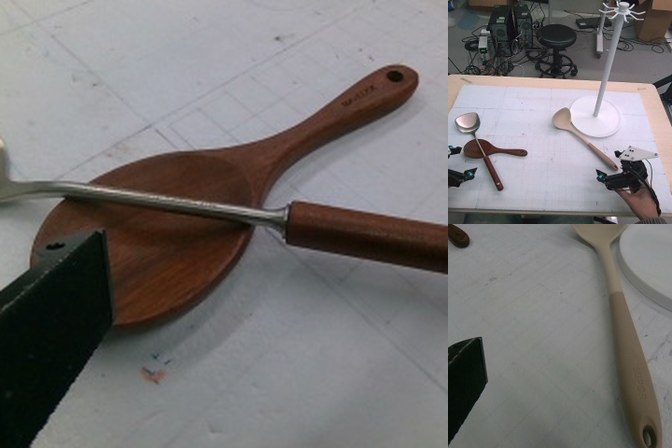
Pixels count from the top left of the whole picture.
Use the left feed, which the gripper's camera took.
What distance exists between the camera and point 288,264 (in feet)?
0.553

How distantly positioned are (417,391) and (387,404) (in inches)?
0.49

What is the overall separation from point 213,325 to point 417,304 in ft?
0.267

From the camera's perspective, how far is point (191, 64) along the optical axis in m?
0.244

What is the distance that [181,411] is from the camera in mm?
141

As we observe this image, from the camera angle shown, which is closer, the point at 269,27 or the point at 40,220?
the point at 40,220

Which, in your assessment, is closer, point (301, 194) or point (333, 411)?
point (333, 411)

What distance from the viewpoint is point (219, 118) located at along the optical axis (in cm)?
21.8

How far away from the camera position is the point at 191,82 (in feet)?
0.770

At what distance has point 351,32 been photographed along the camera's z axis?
0.845ft

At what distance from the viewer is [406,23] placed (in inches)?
10.33

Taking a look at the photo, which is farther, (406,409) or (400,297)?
(400,297)

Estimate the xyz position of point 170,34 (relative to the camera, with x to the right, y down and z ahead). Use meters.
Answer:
(-0.033, -0.120, 0.261)

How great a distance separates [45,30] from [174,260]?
0.646 feet

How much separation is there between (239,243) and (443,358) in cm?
8.9

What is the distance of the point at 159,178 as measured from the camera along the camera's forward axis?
0.183 metres

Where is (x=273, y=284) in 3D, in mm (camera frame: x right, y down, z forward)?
(20, 25, 164)
